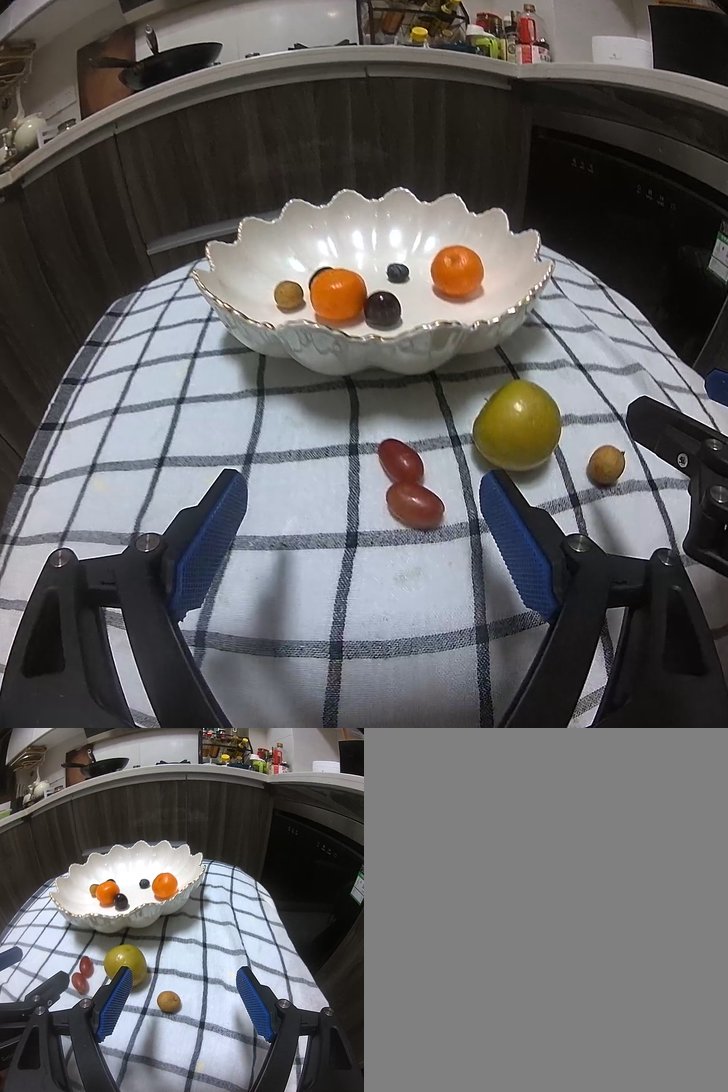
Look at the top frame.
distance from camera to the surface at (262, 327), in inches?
7.1
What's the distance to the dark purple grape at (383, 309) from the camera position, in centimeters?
25.1
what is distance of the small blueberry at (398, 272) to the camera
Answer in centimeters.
30.6
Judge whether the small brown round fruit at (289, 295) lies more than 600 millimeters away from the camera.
no
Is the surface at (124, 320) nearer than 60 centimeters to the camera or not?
yes
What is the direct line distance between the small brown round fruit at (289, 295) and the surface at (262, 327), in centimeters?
10.3
